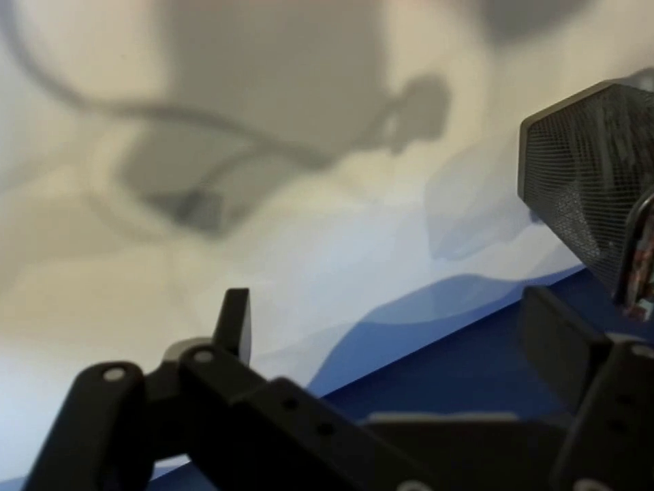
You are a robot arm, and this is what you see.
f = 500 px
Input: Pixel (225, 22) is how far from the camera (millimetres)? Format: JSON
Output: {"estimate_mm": 223}
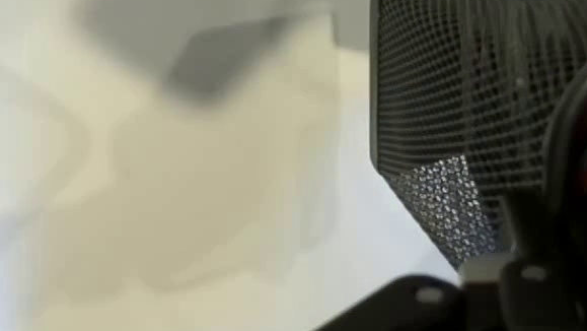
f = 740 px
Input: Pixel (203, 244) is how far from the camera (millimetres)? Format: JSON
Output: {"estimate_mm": 392}
